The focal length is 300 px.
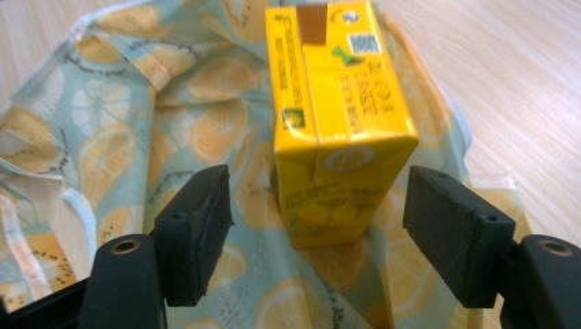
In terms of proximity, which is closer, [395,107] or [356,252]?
[395,107]

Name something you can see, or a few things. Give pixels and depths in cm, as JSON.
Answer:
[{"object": "bag", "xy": [103, 137], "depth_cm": 18.2}, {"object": "carton", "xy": [336, 103], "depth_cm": 8.9}]

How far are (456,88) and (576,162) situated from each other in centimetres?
9.4

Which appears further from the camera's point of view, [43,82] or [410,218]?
[43,82]

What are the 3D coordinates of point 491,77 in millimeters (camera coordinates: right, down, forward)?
(167, -72, 246)

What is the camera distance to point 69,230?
0.176 meters

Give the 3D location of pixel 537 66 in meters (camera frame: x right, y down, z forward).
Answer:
(0.211, -0.083, 0.252)

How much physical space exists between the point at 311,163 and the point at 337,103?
0.77 inches

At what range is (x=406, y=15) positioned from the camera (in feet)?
0.935

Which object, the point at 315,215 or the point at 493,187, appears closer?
the point at 315,215

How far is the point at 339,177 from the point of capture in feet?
0.326

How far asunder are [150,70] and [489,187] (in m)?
0.235

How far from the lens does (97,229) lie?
15.1 cm

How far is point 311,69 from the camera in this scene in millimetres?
95

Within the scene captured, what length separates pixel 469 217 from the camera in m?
0.069

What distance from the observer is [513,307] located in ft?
0.203

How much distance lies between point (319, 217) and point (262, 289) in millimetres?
38

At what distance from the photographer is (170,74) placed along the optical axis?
196 mm
